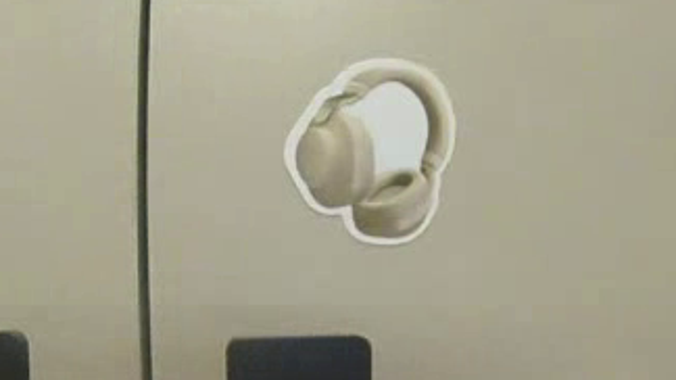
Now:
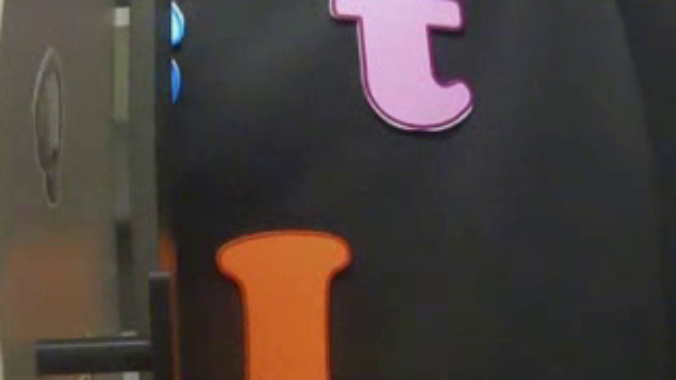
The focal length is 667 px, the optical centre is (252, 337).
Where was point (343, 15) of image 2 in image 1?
out of view
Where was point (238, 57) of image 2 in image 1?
hidden
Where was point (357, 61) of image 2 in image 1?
hidden
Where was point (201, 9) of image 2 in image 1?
out of view
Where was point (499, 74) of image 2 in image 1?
out of view
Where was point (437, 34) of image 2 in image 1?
out of view
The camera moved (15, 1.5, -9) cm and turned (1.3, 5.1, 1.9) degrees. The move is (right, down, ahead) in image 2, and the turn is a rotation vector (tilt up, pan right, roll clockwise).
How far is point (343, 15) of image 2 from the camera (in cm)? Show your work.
Same point in image 1: out of view, so can't triangulate
Depth by eye ≈ 47.1 cm
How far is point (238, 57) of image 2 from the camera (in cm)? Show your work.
Same point in image 1: hidden, so can't triangulate
Depth by eye ≈ 46.9 cm
